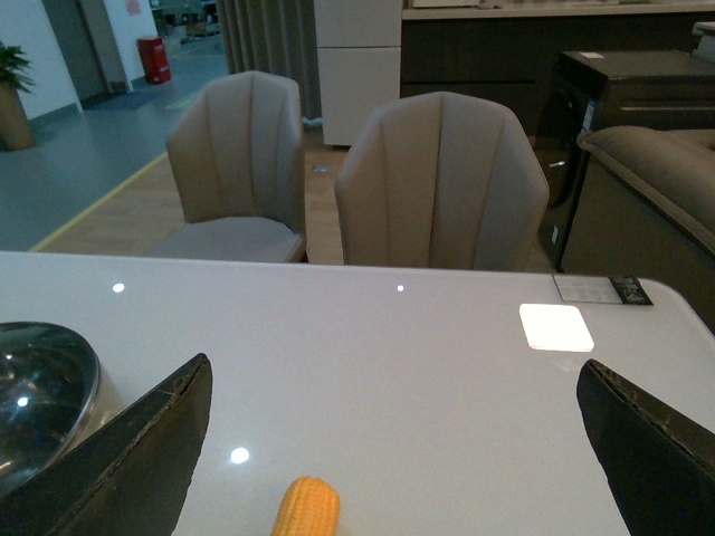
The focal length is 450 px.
Q1. Pixel <560, 297> or pixel <255, 486>: which one is nearer the camera?
A1. pixel <255, 486>

Q2. What's the depth to pixel <289, 151> in cm?
A2. 127.5

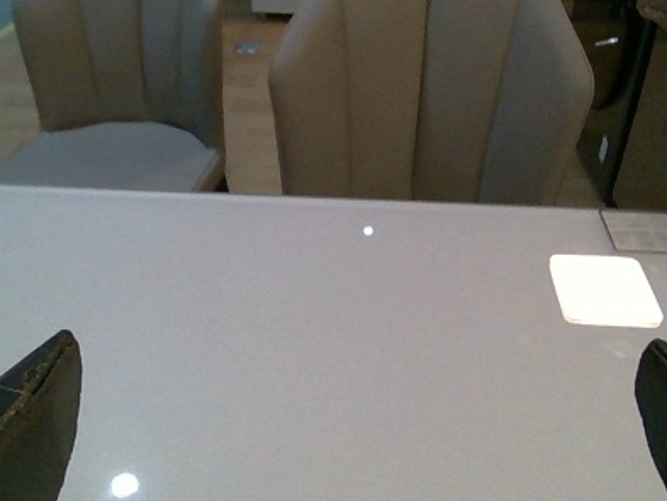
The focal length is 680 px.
Q3. Pixel <447, 377> or pixel <338, 4>: which one is nearer the camera?
A3. pixel <447, 377>

Q4. What's the depth to pixel <396, 330> in cm?
A4. 62.8

